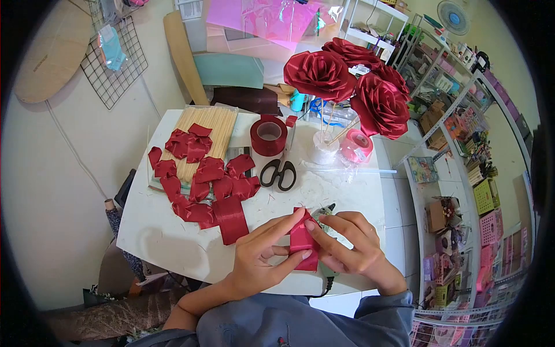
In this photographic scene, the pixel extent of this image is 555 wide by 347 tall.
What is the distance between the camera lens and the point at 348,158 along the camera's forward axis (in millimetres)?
402

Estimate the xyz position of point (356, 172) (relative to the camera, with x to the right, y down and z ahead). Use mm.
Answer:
(191, 7, 382)

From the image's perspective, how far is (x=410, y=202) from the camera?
1.048m

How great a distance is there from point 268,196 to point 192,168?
16.7 centimetres

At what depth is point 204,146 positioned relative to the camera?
14.19 inches

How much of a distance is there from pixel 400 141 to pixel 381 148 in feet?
1.571

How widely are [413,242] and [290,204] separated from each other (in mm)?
1251

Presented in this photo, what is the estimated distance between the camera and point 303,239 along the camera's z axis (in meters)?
0.192

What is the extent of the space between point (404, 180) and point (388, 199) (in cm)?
23.3

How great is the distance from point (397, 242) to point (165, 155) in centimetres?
140.9

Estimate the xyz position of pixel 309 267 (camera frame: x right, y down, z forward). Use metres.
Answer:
(0.046, 0.126, 0.201)

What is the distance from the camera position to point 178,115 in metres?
0.428

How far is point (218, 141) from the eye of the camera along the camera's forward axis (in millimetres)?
380

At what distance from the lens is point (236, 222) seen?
0.314m

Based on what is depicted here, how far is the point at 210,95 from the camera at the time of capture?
4.803 ft

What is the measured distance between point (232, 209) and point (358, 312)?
1.164 feet

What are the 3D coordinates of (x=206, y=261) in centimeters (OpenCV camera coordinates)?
(-12.3, 16.8, 27.9)

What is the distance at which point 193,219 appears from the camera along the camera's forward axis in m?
0.310
